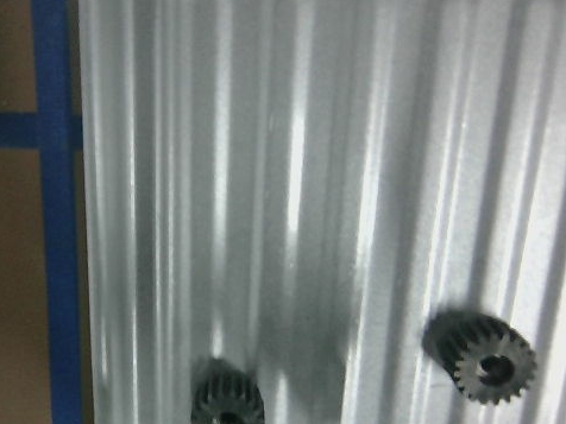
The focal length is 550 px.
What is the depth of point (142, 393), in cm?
17.2
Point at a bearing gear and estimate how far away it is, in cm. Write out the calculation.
Location: (226, 411)
Endpoints: (192, 413), (263, 413)
Size in the image = 263 - 192 = 71 px
Actual size ≈ 2.0 cm
Distance from the camera = focal length · actual size / size in the image = 550 · 2.0 / 71 = 15.5 cm
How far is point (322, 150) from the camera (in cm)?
14.8
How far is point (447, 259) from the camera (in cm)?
15.2
